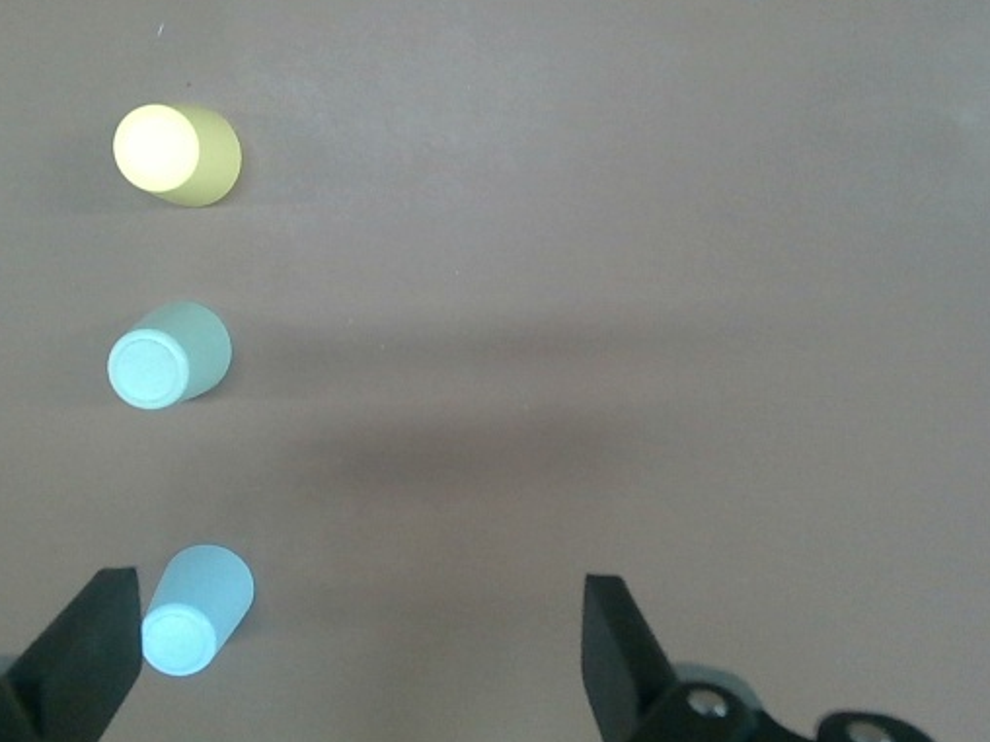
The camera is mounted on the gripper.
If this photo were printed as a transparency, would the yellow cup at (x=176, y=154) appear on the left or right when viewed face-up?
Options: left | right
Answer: left
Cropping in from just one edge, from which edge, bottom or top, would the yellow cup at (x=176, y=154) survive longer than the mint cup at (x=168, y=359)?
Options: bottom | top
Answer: bottom
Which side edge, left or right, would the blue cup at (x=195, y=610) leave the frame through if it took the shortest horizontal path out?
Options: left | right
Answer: left
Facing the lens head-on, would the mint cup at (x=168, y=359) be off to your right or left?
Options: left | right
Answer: right
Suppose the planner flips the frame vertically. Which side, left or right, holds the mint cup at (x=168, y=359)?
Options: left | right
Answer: left
